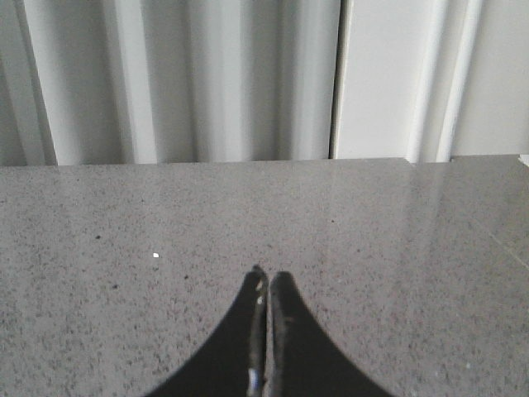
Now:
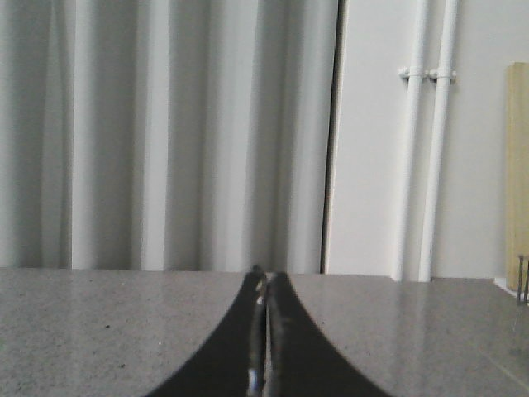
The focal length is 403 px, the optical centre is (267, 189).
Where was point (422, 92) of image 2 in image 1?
out of view
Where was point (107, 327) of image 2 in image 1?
[98, 237]
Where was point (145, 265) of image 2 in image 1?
[137, 156]
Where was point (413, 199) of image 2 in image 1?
[440, 69]
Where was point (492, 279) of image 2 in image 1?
[517, 155]
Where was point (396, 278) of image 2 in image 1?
[412, 159]
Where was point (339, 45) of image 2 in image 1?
out of view
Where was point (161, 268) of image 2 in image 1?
[154, 160]
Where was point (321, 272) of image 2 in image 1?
[329, 156]
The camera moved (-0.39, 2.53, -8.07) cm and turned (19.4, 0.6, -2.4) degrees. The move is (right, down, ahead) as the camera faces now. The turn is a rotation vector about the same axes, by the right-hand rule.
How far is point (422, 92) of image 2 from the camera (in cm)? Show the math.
Match in image 1: out of view, so can't triangulate
Estimated depth ≈ 68.4 cm
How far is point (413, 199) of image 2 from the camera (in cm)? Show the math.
Match in image 1: (440, 69)
Lens distortion: small
Without the rotation = (440, 69) rotated by (-19.4, -0.6, 2.4) degrees = (430, 216)
Disparity in x = 430 − 413 = 17 px
Pixels from centre = 430 − 267 = 163 px
Depth = (focal length × move right − pixels from centre × move ahead) ÷ disparity = (403 × (-0.39) − 163 × (-8.07)) ÷ 17 = (-157.17 − (-1315.41)) ÷ 17 = 1158.24 ÷ 17 = 68.1 cm
